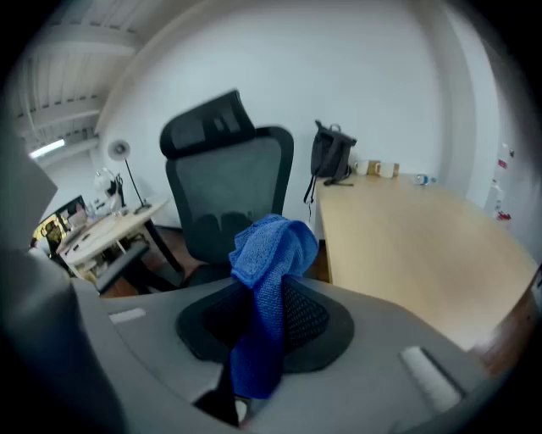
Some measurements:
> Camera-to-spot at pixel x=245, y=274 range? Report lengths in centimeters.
9.4
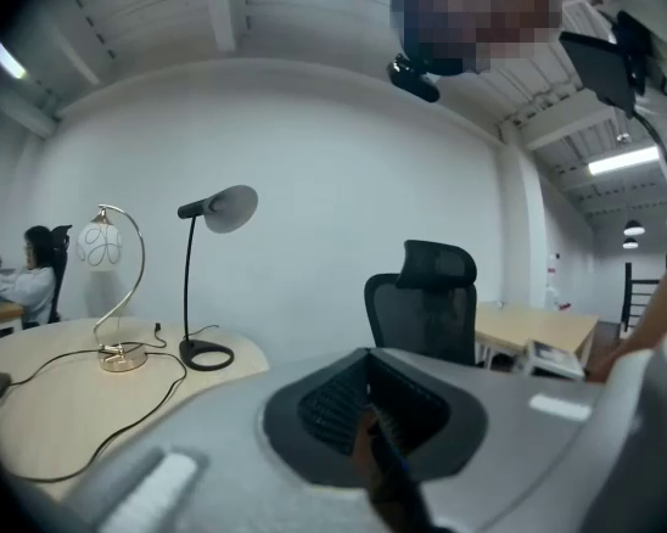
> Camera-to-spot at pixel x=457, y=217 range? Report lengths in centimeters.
111.9
